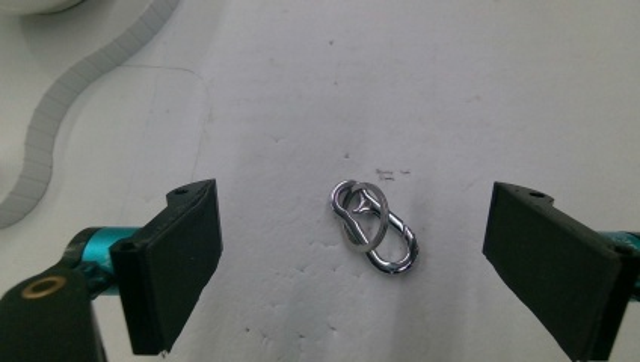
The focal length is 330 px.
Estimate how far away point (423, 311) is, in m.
0.139
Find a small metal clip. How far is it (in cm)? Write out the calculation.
Location: (372, 205)
Endpoints: (338, 184), (404, 270)
Apparent size = √((404 - 338)² + (270 - 184)²) = 108 px
True size ≈ 4.9 cm
Distance from the camera = focal length · true size / apparent size = 330 · 4.9 / 108 = 15.0 cm
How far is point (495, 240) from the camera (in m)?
0.096
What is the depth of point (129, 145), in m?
0.186
